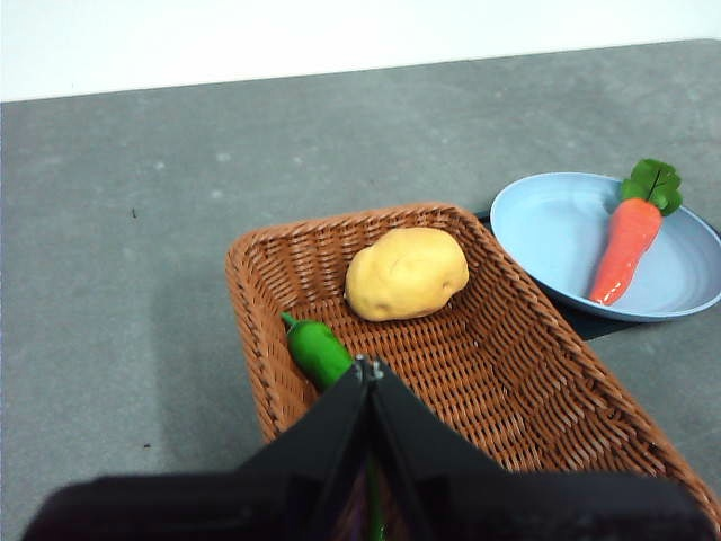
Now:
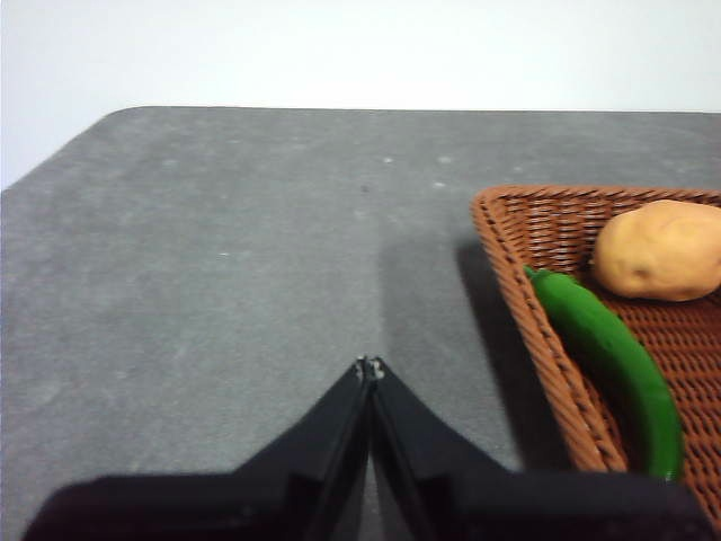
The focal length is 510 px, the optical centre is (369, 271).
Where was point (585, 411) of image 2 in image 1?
hidden
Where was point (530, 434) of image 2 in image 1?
hidden
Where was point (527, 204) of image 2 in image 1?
[286, 243]
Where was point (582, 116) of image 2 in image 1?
[362, 77]
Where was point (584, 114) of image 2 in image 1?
[363, 74]
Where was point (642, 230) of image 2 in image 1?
[377, 269]
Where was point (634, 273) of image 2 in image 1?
[377, 306]
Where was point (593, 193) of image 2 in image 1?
[344, 223]
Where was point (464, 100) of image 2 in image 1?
[242, 69]
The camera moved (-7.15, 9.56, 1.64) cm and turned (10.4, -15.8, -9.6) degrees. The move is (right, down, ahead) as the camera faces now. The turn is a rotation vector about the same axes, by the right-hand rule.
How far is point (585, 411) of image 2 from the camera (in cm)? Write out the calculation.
Same point in image 1: hidden, so can't triangulate
Estimated depth ≈ 21.0 cm
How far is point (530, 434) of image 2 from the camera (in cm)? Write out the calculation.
Same point in image 1: hidden, so can't triangulate
Estimated depth ≈ 26.4 cm
